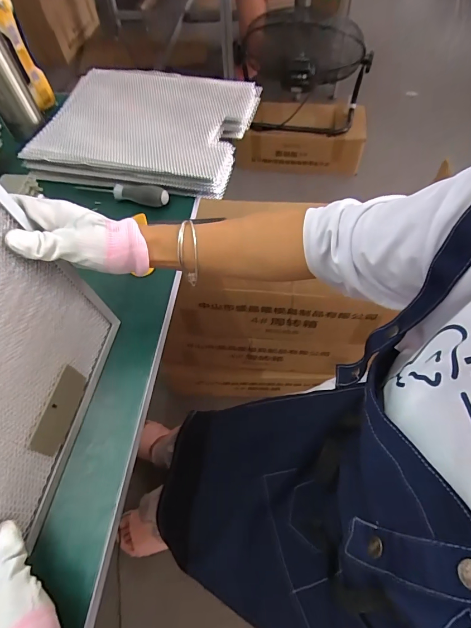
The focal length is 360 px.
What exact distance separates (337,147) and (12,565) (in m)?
1.750

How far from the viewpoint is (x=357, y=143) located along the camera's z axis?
1.615 m

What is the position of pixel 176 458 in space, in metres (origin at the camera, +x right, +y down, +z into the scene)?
(-0.099, 0.243, 0.592)

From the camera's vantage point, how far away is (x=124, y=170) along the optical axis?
0.560m

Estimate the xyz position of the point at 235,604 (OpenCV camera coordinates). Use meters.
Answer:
(0.000, 0.362, 0.434)

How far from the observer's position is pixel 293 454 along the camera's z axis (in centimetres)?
48.6

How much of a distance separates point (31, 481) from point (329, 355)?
2.259 feet

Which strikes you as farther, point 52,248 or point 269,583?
point 269,583

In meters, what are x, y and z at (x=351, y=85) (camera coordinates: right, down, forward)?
(0.632, -1.244, 2.006)

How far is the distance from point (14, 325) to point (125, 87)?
1.899 ft

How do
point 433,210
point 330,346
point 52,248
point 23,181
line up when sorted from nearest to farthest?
point 433,210, point 52,248, point 23,181, point 330,346

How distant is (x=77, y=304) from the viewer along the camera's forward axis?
0.385 m

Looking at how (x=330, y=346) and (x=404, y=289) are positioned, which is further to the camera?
(x=330, y=346)

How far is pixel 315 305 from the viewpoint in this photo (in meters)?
0.706

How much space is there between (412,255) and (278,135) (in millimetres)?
1512

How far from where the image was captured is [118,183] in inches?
22.39

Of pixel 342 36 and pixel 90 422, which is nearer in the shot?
pixel 90 422

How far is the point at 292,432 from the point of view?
50.5 centimetres

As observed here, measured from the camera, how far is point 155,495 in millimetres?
571

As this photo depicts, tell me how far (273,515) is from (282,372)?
536mm

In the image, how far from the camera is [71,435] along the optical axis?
375 mm

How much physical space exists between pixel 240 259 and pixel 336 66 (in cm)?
157.4

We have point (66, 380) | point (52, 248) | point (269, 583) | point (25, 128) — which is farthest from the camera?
point (25, 128)
